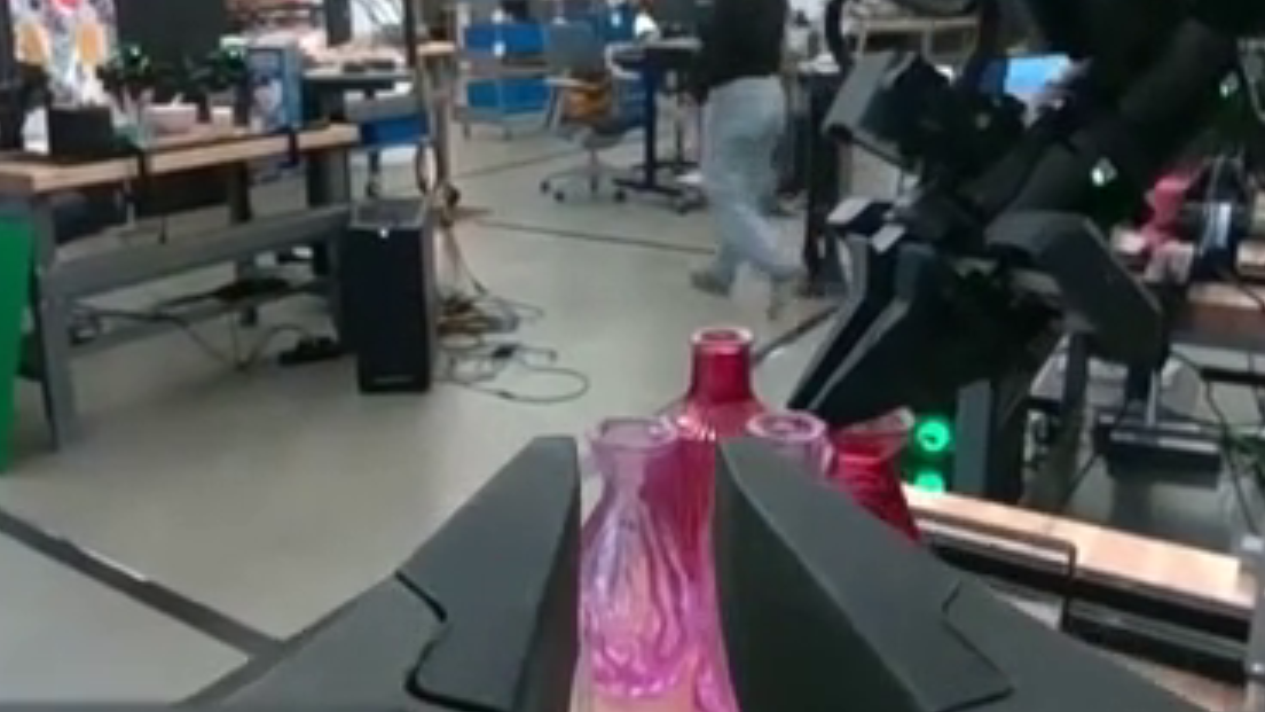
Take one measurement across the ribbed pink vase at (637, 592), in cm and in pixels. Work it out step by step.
Real size ≈ 11.2 cm
Opposite edges: (637, 417), (637, 696)
Size in pixels = 696 − 417 = 279 px
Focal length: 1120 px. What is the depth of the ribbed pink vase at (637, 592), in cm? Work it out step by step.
Distance = focal length × real size ÷ size in pixels = 1120 × 11.2 ÷ 279 = 45.0 cm
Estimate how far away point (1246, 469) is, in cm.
239.8
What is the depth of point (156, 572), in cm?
266.0
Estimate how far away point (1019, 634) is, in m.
0.07
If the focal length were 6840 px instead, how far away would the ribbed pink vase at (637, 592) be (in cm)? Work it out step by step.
Distance = focal length × real size ÷ size in pixels = 6840 × 11.2 ÷ 279 = 274.6 cm
